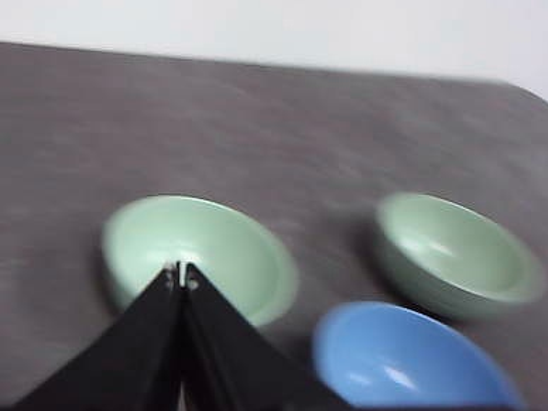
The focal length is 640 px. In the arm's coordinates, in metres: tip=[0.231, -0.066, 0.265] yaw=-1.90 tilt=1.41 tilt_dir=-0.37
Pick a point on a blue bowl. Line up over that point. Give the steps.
Blue bowl: pixel (410, 353)
Where the gripper would land: below the image
Offset right in the image ~ 0.230 m
Offset up in the image ~ 0.241 m
Image right, in the arm's axes = (cos(yaw), sin(yaw)) = (cos(-1.90), sin(-1.90)) = (-0.323, -0.946)
Image up, in the arm's axes = (-sin(yaw), cos(yaw)) = (0.946, -0.323)
Move = offset right * image right + offset up * image up = 0.230 * (-0.323, -0.946) + 0.241 * (0.946, -0.323) = (0.154, -0.295) m
New position = tip + move = (0.231, -0.066) + (0.154, -0.295) = (0.385, -0.361) m
Length of the move = sqrt(0.154**2 + (-0.295)**2) = 0.333 m
Lined up already (within 0.02 m)? 0.333 >= 0.02, so no
